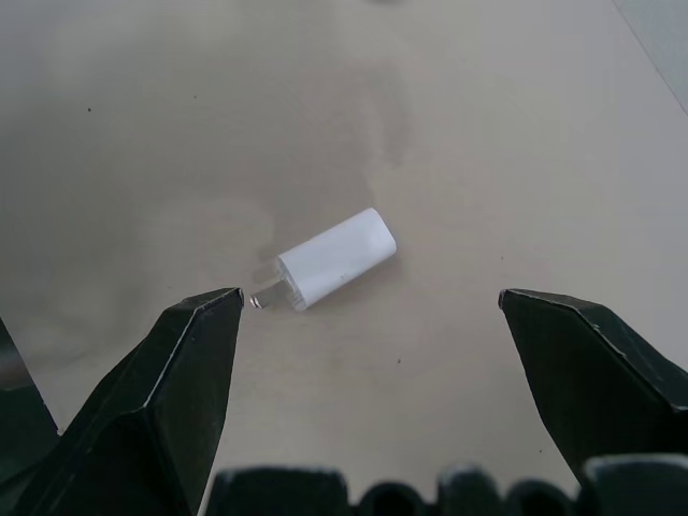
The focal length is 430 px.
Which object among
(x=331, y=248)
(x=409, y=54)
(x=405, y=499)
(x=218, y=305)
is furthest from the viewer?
(x=409, y=54)

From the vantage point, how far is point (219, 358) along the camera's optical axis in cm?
8.5

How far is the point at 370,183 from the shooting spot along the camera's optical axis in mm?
207

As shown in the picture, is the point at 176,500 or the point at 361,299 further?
the point at 361,299

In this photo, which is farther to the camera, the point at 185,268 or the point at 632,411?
the point at 185,268

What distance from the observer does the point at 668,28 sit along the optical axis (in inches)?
10.35

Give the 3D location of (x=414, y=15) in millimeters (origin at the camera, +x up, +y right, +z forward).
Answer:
(134, 42, 233)

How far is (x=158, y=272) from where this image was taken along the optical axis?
6.99 inches

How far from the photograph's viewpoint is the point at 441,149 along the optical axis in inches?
8.62

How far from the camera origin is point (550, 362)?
8.1 cm

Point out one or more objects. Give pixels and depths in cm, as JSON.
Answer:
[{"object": "charger", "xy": [334, 259], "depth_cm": 16.8}]

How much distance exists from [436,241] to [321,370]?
82 millimetres

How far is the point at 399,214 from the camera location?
20.6 centimetres

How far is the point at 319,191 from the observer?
20.1cm

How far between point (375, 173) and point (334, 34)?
0.256 feet

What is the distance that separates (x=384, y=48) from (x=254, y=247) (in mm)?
128

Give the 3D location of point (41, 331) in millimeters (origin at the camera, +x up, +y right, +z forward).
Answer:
(-30, -119, 168)
